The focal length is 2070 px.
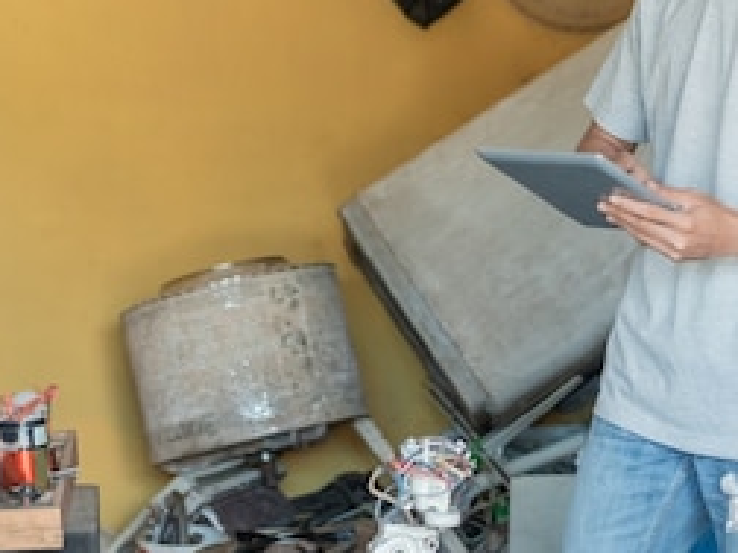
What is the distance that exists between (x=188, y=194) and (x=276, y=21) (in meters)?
0.55

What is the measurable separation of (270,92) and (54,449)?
209cm

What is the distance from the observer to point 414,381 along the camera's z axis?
602cm

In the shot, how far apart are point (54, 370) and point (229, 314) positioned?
0.78 meters

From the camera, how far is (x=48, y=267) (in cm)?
585

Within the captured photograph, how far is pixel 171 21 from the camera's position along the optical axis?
583 cm

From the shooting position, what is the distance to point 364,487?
18.9 feet

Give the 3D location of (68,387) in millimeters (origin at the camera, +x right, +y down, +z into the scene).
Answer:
(-853, 316, 5875)

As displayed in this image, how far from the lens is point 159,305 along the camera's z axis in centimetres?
537

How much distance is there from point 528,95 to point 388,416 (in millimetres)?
1223

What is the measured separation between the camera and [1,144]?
5.78 meters

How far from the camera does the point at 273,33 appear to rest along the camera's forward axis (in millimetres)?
5880

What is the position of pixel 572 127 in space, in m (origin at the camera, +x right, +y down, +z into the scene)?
(0.51, -0.37, 5.14)

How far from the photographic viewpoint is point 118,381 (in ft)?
19.4

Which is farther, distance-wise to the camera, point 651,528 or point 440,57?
point 440,57

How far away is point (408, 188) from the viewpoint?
17.5 ft

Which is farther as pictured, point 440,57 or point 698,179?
point 440,57

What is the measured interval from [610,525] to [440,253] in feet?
7.28

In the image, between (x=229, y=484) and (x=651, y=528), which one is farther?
(x=229, y=484)

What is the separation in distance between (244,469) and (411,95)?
119cm

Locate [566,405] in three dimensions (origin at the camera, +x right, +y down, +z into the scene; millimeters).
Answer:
(547, 356, 5758)
